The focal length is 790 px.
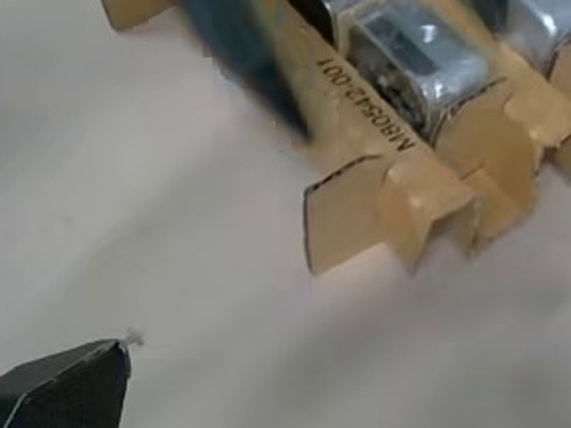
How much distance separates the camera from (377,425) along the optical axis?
0.221 meters

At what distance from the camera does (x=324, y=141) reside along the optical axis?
0.846 ft

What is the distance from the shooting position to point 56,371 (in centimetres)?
8.3

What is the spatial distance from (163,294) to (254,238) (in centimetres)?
3.5

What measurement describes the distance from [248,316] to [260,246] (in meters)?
0.026

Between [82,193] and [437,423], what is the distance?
0.471 feet

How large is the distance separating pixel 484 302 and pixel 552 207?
44 millimetres

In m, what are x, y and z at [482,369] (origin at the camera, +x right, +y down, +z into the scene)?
(0.059, 0.047, 0.229)

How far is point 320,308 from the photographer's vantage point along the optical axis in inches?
9.70

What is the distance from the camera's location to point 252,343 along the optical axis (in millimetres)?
240

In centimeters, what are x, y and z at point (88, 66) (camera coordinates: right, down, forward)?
(-7.4, -5.5, 31.1)

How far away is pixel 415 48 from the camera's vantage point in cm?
24.2

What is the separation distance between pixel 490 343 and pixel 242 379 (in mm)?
76

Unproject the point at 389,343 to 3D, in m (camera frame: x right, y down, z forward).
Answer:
(0.032, 0.040, 0.237)

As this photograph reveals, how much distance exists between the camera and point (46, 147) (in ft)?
0.950

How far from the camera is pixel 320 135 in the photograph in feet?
0.848

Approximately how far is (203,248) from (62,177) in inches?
2.33

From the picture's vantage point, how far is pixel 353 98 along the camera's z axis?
247mm
